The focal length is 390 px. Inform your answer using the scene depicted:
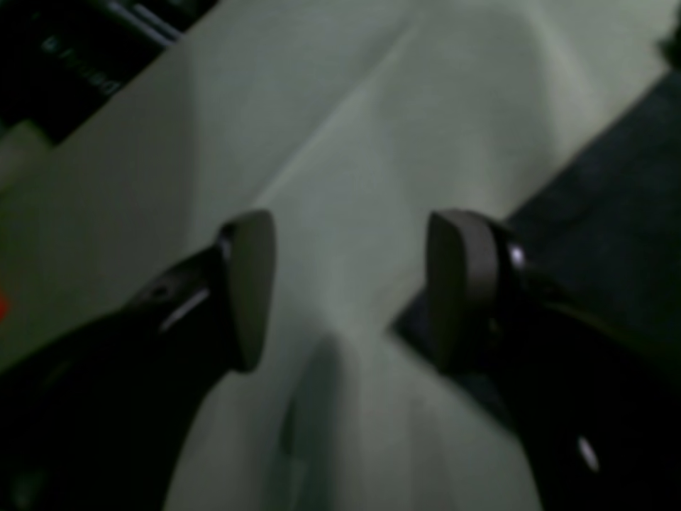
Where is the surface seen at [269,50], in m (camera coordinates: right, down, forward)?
(-0.039, -0.114, 0.218)

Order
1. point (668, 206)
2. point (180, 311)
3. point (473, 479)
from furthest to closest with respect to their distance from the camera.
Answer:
point (668, 206)
point (473, 479)
point (180, 311)

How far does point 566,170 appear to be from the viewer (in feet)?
0.619

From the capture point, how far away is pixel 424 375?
0.163 m

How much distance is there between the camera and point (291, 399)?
0.162 m

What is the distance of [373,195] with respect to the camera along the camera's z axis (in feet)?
0.616

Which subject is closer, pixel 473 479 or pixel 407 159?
pixel 473 479

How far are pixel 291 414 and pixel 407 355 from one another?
0.055 meters

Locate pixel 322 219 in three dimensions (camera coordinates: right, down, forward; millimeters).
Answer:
(-8, -17, 185)

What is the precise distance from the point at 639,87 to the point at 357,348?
8.19 inches

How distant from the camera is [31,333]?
0.174m

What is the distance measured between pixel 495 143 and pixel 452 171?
0.028 m

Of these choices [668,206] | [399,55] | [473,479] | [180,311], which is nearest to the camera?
[180,311]

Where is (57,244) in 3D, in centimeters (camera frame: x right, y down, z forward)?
(-13.4, -0.5, 18.7)

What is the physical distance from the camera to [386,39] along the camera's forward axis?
0.218 metres

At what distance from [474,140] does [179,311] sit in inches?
6.73

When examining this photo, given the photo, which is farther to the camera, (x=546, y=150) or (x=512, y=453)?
(x=546, y=150)

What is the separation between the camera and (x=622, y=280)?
6.71 inches

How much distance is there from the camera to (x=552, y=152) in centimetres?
19.2

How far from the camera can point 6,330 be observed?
0.175 meters

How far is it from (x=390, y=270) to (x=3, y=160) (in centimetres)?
21.8

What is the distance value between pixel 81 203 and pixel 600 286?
0.819 ft
